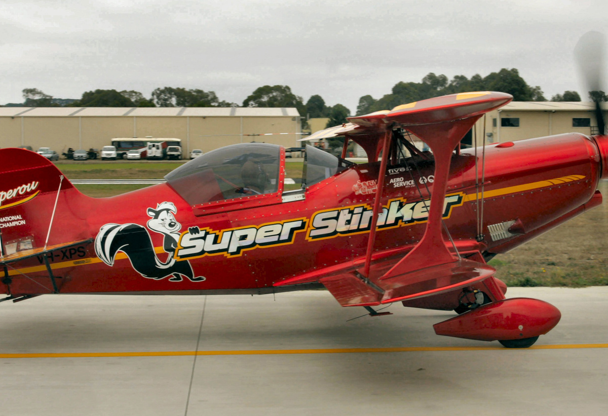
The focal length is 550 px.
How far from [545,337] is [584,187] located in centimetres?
182

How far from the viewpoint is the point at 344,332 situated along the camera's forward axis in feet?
22.5

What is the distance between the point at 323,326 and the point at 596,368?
3086 millimetres

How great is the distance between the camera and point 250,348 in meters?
6.23

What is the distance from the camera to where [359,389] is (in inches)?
204

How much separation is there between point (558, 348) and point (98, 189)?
19903 mm

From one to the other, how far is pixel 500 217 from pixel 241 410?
372cm

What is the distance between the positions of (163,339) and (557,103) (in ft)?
68.7

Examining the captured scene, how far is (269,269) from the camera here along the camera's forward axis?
614 cm

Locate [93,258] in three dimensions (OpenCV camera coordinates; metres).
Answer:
(-2.34, 0.56, 6.04)

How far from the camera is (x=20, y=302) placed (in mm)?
8000

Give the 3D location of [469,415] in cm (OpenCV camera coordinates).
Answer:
(139, 173, 462)

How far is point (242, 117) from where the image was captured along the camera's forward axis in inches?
1730

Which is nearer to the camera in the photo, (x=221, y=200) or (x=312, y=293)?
(x=221, y=200)

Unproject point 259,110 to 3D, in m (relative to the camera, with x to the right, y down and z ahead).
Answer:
(-3.62, -7.87, 44.65)

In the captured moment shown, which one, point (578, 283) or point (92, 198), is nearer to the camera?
point (92, 198)

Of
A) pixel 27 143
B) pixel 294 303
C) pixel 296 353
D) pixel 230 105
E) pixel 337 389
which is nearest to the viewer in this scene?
pixel 337 389

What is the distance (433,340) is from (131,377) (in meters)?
3.45

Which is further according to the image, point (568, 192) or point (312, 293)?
point (312, 293)

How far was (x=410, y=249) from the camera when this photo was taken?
20.6 ft

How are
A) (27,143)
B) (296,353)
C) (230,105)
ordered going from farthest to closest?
(230,105) → (27,143) → (296,353)

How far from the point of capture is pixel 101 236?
605 cm

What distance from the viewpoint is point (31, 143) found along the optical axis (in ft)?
156
